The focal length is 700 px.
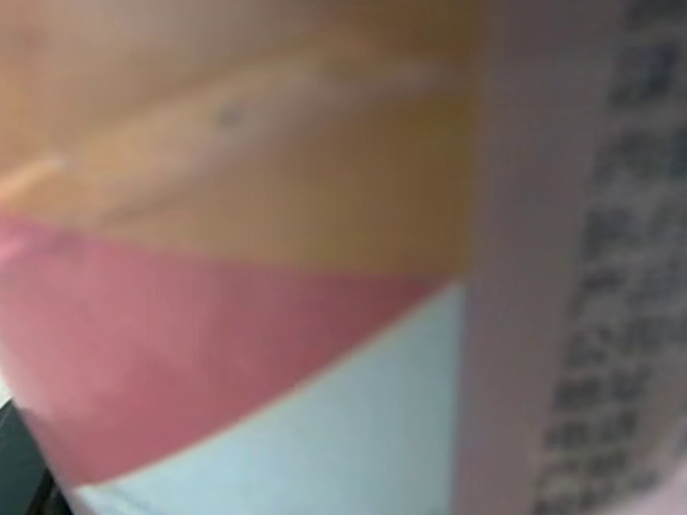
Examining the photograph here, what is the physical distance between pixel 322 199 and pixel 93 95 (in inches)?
0.67

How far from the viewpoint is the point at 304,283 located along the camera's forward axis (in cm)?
4.7

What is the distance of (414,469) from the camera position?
5.1cm

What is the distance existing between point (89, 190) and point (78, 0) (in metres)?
0.013

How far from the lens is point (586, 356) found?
0.049 m

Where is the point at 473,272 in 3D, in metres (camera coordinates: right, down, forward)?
(0.008, 0.001, 0.046)

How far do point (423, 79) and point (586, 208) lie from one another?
1.4 cm

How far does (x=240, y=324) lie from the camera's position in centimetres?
4.9

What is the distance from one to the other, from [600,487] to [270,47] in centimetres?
4.1

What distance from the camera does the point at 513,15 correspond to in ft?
0.132

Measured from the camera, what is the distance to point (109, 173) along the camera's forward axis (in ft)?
0.158

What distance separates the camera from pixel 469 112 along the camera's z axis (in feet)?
0.138

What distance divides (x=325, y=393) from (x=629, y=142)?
2.6cm

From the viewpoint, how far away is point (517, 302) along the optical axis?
0.154 feet

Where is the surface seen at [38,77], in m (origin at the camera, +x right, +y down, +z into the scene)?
(-0.021, -0.012, 0.047)

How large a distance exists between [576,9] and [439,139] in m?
0.011

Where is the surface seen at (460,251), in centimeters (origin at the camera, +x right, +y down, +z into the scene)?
(0.8, 0.0, 4.5)

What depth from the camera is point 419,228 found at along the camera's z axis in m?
0.045
